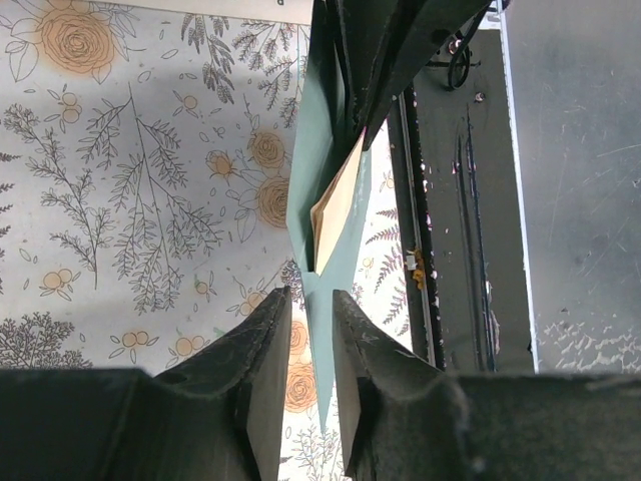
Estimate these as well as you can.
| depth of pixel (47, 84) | 26.6 cm |
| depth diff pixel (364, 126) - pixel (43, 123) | -6.7 cm |
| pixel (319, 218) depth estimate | 16.1 cm |
